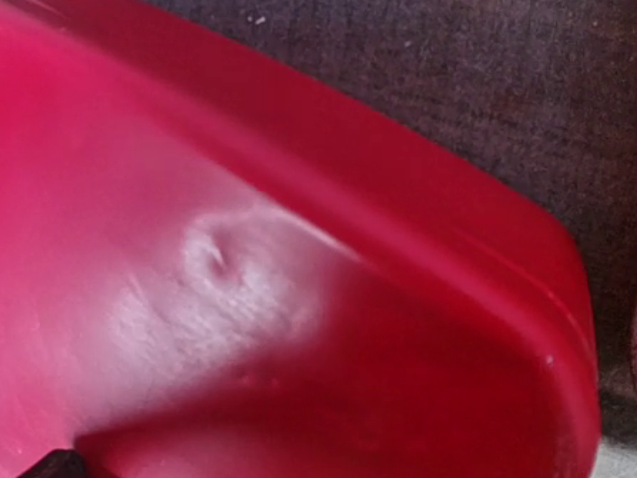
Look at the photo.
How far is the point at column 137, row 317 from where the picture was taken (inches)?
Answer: 2.7 in
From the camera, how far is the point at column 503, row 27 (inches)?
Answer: 3.8 in
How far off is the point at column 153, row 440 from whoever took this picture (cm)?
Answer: 7.4 cm
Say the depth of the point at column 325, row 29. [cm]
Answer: 11.4 cm
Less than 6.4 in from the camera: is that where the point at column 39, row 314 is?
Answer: yes
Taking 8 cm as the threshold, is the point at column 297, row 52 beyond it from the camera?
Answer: yes
